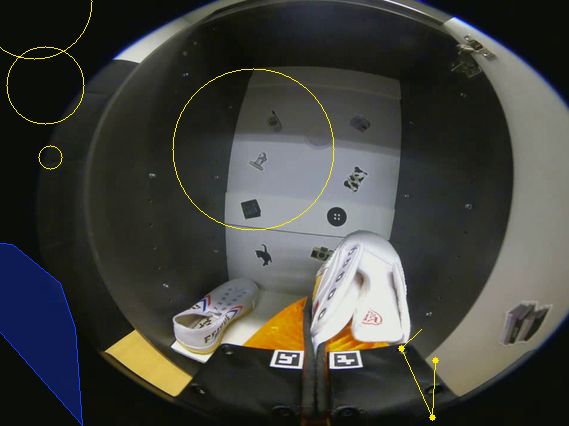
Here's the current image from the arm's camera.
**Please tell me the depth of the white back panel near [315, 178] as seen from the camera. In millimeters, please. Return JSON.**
{"answer_mm": 355}

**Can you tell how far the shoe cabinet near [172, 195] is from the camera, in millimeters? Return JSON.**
{"answer_mm": 225}

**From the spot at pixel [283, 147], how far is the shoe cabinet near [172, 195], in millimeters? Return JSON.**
{"answer_mm": 228}

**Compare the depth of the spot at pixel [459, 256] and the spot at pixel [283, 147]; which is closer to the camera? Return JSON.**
{"answer": "spot at pixel [459, 256]"}

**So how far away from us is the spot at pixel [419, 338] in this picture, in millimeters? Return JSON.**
{"answer_mm": 145}

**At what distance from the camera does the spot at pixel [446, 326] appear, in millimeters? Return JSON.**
{"answer_mm": 108}

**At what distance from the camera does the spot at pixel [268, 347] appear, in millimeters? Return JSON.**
{"answer_mm": 73}

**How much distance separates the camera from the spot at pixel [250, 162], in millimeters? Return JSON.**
{"answer_mm": 371}

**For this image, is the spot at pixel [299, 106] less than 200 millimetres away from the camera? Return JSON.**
{"answer": false}

